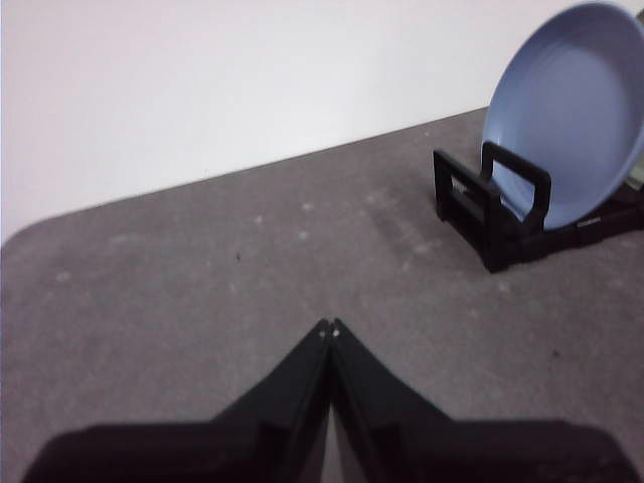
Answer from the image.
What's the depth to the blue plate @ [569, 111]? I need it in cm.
41.5 cm

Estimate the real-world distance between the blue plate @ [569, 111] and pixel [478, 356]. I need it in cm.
24.6 cm

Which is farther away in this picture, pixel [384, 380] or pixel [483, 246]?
Pixel [483, 246]

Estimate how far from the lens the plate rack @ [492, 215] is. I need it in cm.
37.8 cm

